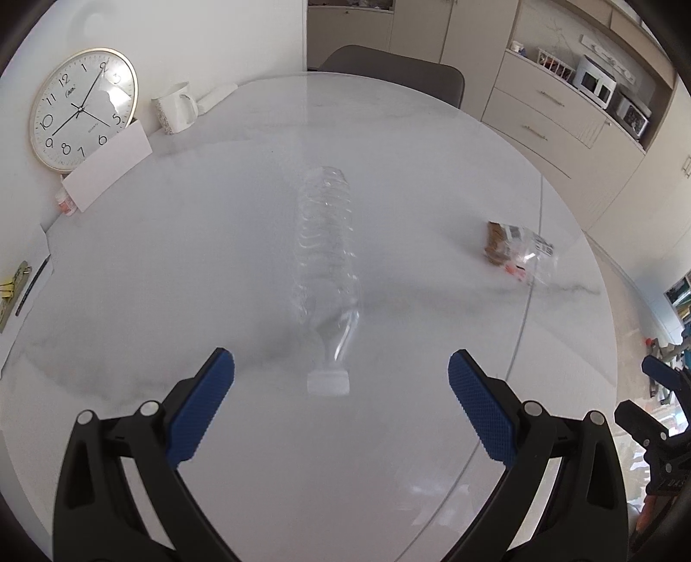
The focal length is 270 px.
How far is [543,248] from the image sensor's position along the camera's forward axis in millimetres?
238

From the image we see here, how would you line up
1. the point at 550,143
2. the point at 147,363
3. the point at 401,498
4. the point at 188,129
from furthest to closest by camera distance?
the point at 550,143, the point at 188,129, the point at 147,363, the point at 401,498

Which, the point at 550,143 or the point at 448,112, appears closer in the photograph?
the point at 448,112

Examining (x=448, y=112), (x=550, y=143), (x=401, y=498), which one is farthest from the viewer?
(x=550, y=143)

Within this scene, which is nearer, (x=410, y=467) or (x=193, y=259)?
(x=410, y=467)

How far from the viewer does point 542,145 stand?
1.237 metres

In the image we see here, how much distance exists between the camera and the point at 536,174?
16.64 inches

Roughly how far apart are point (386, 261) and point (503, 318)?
14.8cm

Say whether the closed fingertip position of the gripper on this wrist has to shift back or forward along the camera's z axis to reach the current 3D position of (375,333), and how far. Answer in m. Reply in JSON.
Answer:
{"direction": "forward", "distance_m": 0.110}

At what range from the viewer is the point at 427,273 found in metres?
0.278

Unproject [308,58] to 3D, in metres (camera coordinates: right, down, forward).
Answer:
(-0.279, -1.908, 1.675)

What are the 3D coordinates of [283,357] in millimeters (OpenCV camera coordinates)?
(-51, 67, 226)

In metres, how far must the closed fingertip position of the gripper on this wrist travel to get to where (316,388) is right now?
0.101

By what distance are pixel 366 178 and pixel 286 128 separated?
7.87 inches

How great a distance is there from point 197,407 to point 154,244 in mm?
292

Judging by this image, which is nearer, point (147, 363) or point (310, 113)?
point (147, 363)

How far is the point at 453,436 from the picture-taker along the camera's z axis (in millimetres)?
194

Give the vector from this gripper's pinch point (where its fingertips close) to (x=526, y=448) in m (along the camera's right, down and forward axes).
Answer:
(0.051, 0.011, -0.082)

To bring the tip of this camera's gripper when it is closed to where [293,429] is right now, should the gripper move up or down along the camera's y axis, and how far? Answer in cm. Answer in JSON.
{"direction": "down", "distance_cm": 8.8}

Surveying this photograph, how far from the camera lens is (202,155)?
0.372m

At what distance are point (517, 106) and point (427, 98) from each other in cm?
129.6

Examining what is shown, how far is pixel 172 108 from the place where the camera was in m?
0.368

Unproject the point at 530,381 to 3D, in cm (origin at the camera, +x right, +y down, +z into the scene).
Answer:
(20.4, 10.8, 21.8)

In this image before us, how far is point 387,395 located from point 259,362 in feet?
0.380

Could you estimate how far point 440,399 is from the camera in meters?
0.212

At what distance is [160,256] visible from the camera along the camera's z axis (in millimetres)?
270

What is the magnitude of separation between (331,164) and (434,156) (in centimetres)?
18.0
